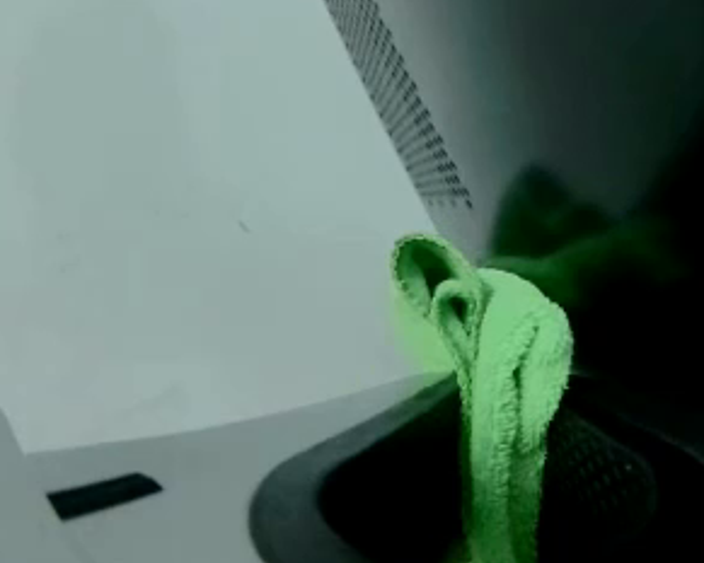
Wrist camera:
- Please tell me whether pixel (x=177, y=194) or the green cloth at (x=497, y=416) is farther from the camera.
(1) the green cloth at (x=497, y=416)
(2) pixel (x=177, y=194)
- (2) pixel (x=177, y=194)
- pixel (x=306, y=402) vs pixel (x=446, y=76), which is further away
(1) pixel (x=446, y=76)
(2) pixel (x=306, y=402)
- (2) pixel (x=306, y=402)
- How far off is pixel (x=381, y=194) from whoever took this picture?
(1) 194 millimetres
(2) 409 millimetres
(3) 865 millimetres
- (2) 409 millimetres
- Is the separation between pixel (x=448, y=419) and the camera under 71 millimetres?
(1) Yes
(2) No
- (2) No
